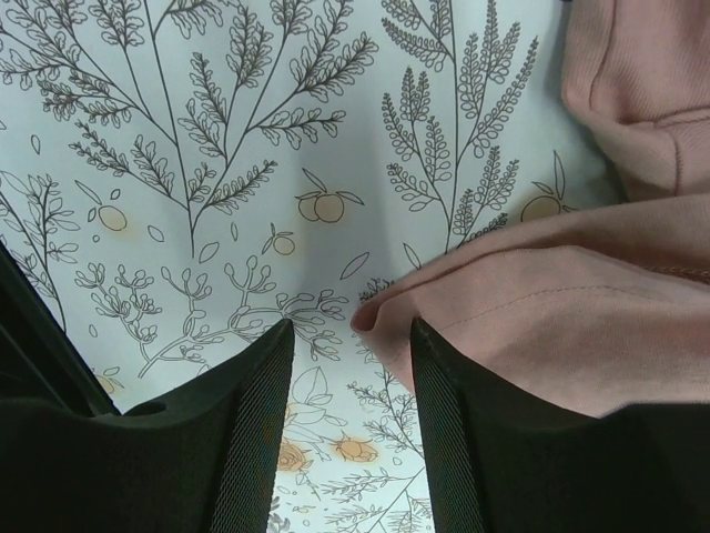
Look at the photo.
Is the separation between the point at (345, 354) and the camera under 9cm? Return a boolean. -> False
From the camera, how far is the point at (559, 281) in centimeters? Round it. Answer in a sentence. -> The camera's distance to the point at (559, 281) comes out to 12cm.
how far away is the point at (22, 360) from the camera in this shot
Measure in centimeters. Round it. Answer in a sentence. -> Measured from the camera, the point at (22, 360) is 18cm away.
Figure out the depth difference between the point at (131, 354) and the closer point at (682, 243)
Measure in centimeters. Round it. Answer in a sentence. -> The distance from the camera to the point at (131, 354) exceeds that to the point at (682, 243) by 7cm.
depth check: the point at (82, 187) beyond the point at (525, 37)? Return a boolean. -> True
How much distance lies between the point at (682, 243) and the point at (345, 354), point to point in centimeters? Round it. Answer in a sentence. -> The point at (345, 354) lies at a distance from the point at (682, 243) of about 11cm.
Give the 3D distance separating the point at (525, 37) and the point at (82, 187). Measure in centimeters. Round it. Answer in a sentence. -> The distance from the point at (525, 37) to the point at (82, 187) is 13cm.
